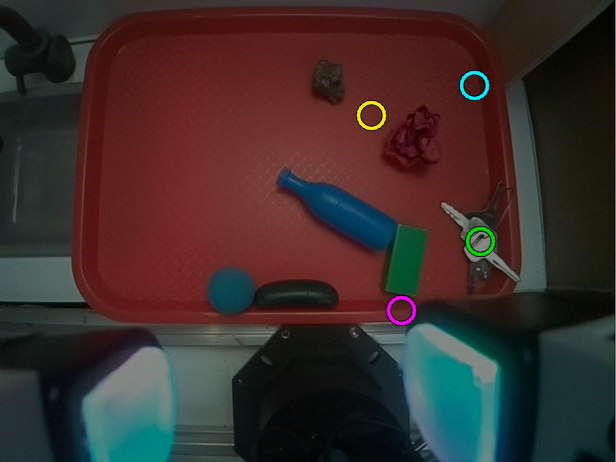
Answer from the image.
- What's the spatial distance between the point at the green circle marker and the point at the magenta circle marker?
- about 10.1 cm
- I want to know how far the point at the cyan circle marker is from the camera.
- about 30.6 cm
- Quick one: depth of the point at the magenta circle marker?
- about 27.6 cm
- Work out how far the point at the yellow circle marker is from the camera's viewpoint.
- about 30.1 cm
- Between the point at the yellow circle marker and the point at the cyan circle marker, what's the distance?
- about 11.4 cm
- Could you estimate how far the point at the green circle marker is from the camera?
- about 28.9 cm
